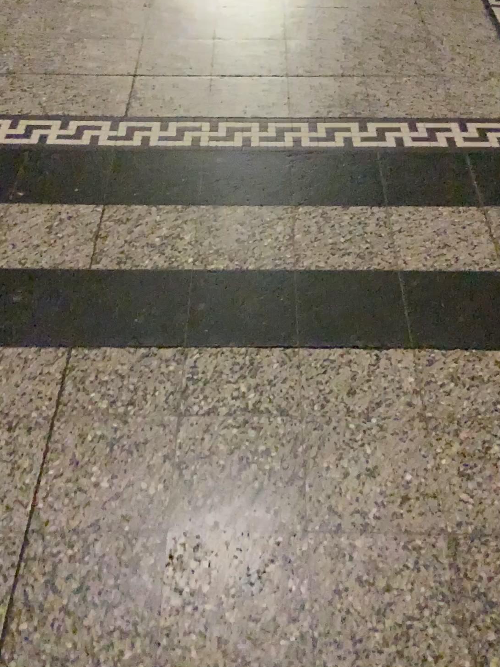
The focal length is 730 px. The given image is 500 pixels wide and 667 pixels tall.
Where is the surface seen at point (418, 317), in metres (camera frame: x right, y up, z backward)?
(0.31, 0.03, -1.34)

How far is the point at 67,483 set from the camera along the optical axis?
111cm

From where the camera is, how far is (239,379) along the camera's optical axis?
4.09 ft

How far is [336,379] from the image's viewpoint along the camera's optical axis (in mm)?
1243

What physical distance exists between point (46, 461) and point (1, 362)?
0.75 feet

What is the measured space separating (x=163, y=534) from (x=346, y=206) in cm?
82

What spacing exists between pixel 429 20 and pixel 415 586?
1748mm

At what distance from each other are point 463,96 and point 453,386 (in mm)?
965

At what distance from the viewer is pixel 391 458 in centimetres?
114

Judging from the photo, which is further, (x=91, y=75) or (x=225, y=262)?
(x=91, y=75)

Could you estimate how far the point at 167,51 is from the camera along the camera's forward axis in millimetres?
2029

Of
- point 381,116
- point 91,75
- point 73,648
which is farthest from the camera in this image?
point 91,75

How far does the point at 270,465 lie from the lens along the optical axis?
1.13 metres

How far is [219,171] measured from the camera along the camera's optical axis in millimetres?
1642

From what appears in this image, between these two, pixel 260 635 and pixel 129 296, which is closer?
pixel 260 635

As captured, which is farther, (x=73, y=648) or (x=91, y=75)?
(x=91, y=75)

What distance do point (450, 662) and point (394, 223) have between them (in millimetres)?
872

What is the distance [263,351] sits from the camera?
1283 millimetres

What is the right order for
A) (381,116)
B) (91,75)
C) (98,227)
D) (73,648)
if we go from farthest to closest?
(91,75) → (381,116) → (98,227) → (73,648)

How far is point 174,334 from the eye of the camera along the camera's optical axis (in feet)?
4.29

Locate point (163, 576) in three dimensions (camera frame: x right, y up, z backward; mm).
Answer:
(-119, -333, -1015)

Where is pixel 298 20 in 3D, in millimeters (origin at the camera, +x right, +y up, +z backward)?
(143, 930, -2156)

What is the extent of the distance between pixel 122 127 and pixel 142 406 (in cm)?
84
